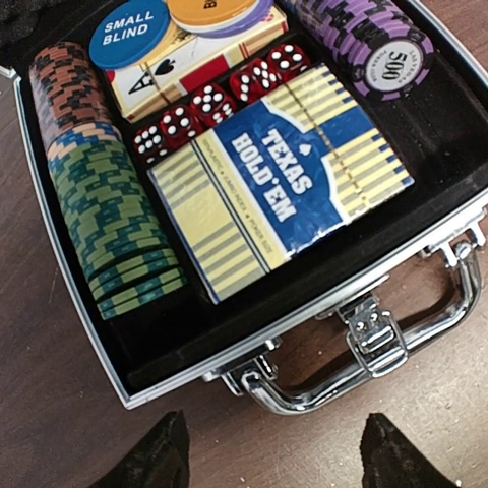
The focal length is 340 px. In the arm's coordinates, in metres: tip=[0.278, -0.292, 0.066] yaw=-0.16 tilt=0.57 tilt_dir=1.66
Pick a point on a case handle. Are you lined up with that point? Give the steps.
Case handle: pixel (380, 346)
Where the gripper would land: (290, 393)
Error right in the picture ≈ 0.036 m
Error up in the picture ≈ 0.021 m
Picture right, in the arm's axes = (cos(yaw), sin(yaw)) = (cos(-0.16), sin(-0.16)) = (0.987, -0.159)
Picture up, in the arm's axes = (-sin(yaw), cos(yaw)) = (0.159, 0.987)
Move = error right · picture right + error up · picture up = 0.036 · (0.987, -0.159) + 0.021 · (0.159, 0.987) = (0.039, 0.015) m
Target = tip + move = (0.278, -0.292) + (0.039, 0.015) = (0.317, -0.277) m
Length of the move = √(0.039² + 0.015²) = 0.042 m
Lined up (within 0.02 m)? 0.042 ≥ 0.02, so no
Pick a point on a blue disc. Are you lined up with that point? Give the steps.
Blue disc: pixel (136, 25)
Where the gripper would land: (290, 393)
Error right in the picture ≈ -0.074 m
Error up in the picture ≈ 0.174 m
Picture right, in the arm's axes = (cos(yaw), sin(yaw)) = (cos(-0.16), sin(-0.16)) = (0.987, -0.159)
Picture up, in the arm's axes = (-sin(yaw), cos(yaw)) = (0.159, 0.987)
Move = error right · picture right + error up · picture up = -0.074 · (0.987, -0.159) + 0.174 · (0.159, 0.987) = (-0.045, 0.184) m
Target = tip + move = (0.278, -0.292) + (-0.045, 0.184) = (0.233, -0.108) m
Length of the move = √((-0.045)² + 0.184²) = 0.189 m
Lined up (within 0.02 m)? 0.189 ≥ 0.02, so no
